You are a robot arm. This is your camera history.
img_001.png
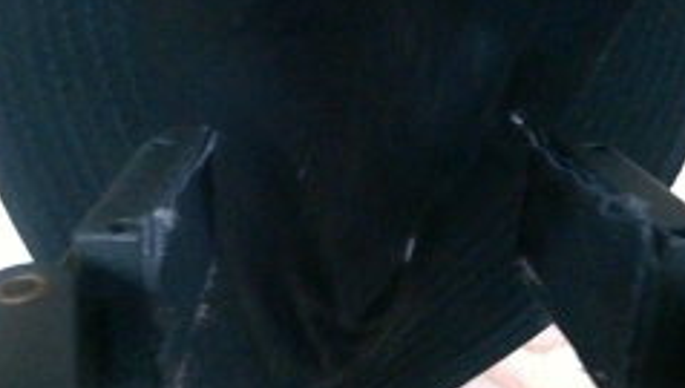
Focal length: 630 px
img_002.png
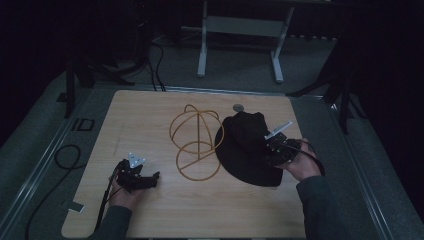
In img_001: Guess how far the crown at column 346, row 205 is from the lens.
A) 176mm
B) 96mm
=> A
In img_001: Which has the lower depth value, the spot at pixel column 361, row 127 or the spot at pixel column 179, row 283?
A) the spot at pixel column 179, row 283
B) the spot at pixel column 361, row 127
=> A
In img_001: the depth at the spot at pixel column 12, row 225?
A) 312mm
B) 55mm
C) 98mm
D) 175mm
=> D
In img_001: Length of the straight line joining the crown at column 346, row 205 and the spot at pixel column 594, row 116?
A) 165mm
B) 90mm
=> B
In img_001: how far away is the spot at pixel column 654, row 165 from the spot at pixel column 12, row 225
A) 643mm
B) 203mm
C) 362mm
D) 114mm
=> B
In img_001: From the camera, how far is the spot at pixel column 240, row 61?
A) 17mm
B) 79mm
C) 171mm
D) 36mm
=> C
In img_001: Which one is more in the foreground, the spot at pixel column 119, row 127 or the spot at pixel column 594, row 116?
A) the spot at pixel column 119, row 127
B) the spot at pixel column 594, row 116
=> A
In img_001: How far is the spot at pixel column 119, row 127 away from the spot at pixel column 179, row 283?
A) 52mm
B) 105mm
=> B
